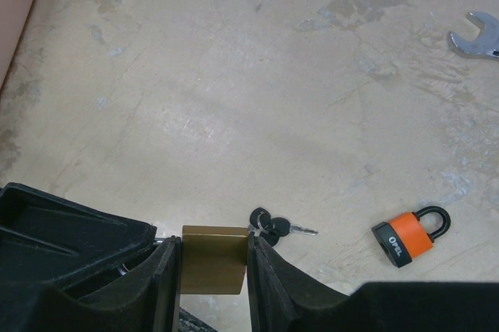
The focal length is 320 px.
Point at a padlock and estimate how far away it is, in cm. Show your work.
Pixel: (405, 240)
Opposite edges: (382, 249), (449, 215)
Apparent size = √((449 − 382)² + (249 − 215)²) = 75 px
Real size ≈ 7.7 cm
Depth = focal length × real size ÷ apparent size = 320 × 7.7 ÷ 75 = 32.9 cm
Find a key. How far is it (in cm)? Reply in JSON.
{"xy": [281, 227], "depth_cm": 36.0}
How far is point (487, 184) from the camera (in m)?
0.320
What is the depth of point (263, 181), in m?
0.372
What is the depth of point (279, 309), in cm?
7.5
